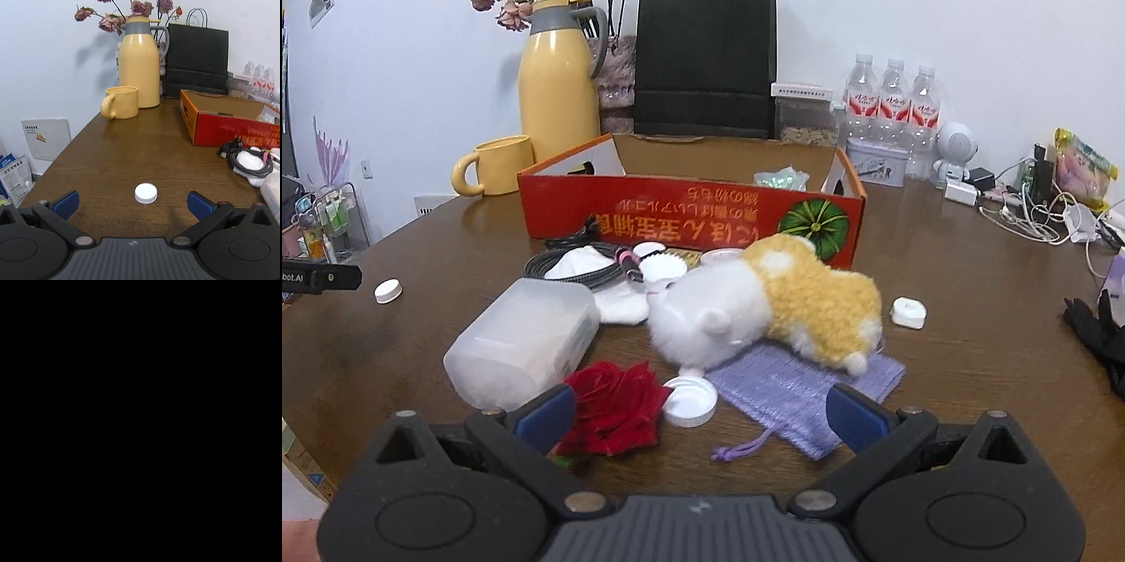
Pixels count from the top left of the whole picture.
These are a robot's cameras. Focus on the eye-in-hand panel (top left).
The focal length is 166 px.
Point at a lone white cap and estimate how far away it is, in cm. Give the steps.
Pixel: (146, 192)
Edges: (134, 193), (157, 193)
Size in the image = 157 - 134 = 23 px
Actual size ≈ 3.0 cm
Distance from the camera = focal length * actual size / size in the image = 166 * 3.0 / 23 = 21.7 cm
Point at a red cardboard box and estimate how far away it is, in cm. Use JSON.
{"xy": [242, 128], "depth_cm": 28.3}
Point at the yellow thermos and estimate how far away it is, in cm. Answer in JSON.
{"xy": [138, 67], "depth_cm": 46.5}
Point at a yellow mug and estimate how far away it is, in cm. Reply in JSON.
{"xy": [120, 101], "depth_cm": 43.1}
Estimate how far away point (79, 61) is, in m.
0.737
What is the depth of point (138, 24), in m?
0.408
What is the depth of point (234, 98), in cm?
45.6
